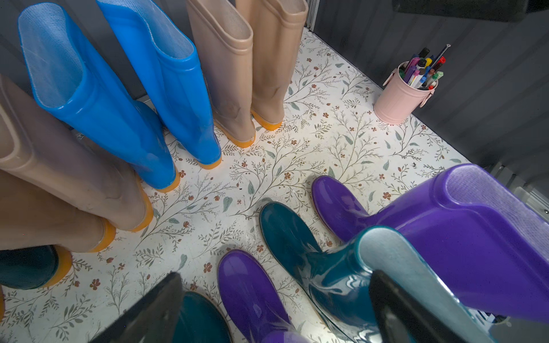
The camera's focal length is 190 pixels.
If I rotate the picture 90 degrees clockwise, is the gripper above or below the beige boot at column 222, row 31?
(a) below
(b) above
(a)
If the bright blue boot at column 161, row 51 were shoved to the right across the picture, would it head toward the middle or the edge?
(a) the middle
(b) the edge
(a)
